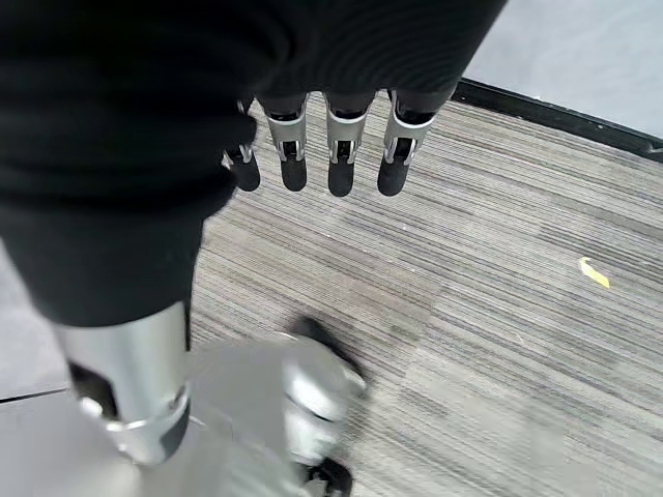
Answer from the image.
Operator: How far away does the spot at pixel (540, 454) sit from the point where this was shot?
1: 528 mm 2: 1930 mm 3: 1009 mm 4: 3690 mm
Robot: 1
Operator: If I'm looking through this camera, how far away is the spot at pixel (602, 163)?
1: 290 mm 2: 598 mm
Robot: 2
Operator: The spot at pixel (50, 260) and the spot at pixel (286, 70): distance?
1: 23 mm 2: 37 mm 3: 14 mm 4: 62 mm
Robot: 4
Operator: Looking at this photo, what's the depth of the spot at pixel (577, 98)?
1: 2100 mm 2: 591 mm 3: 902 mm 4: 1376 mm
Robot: 2
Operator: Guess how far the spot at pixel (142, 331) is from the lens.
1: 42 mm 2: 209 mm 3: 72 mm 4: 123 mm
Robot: 3
